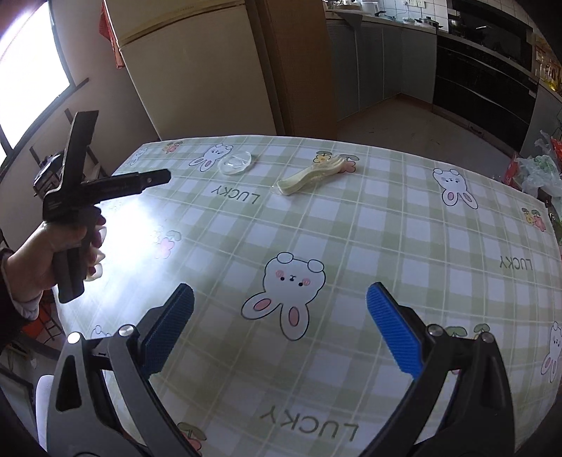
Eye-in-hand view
1. In this image, is the spot at (430, 139) over 0.68 m away from the camera?
a. Yes
b. No
a
2. If I drew a straight line from the spot at (180, 60) to the spot at (288, 234), how long would it be?
a. 0.691 m
b. 0.145 m
c. 0.066 m
d. 0.316 m
a
3. What's the range from the camera to the spot at (423, 246)?
a. 0.663 m
b. 0.225 m
c. 0.386 m
d. 1.137 m
b
4. For this image, determine the depth of the spot at (288, 234).
a. 0.275 m
b. 0.127 m
a
5. How far away from the viewer does the spot at (305, 353) sit?
a. 0.021 m
b. 0.089 m
c. 0.043 m
d. 0.184 m
d
